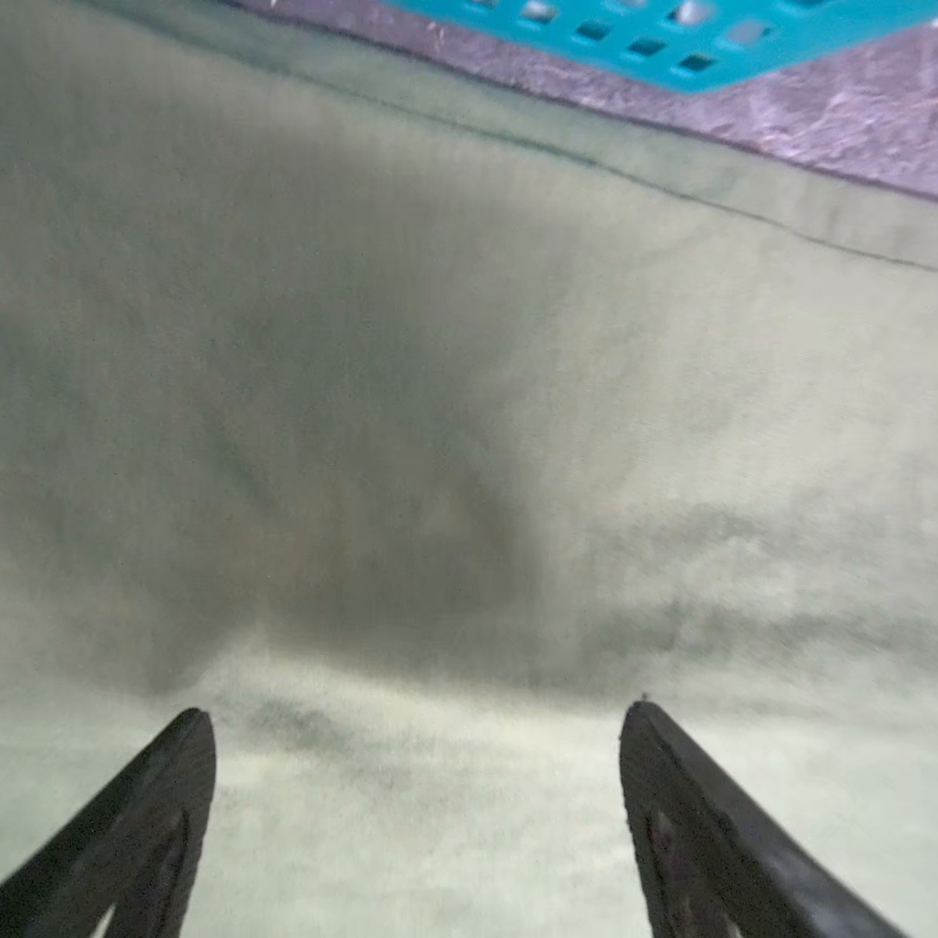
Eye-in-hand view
> Distance from the jaw tips to the cloth @ x=313, y=388 along the approach axis?
[A] 8.8cm
[B] 15.9cm
[C] 2.7cm
[D] 4.9cm
[D]
> Up or down in the image to point at the cloth @ x=313, y=388?
[A] down
[B] up
[B]
> Question for the scene: gripper goes 9cm ahead in its facing direction — is the teal basket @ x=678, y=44 still beyond it?
[A] No
[B] Yes
[A]
> how to center the jaws on the teal basket? left or right, up or down, how much
[A] 5.2cm to the left, then 10.8cm down
[B] 5.2cm to the right, then 10.8cm down
[C] 5.2cm to the left, then 10.8cm up
[D] 5.2cm to the right, then 10.8cm up
[D]
> Tell me which way, left or right, the TCP should go for the cloth @ x=313, y=388.
[A] left
[B] right
[A]
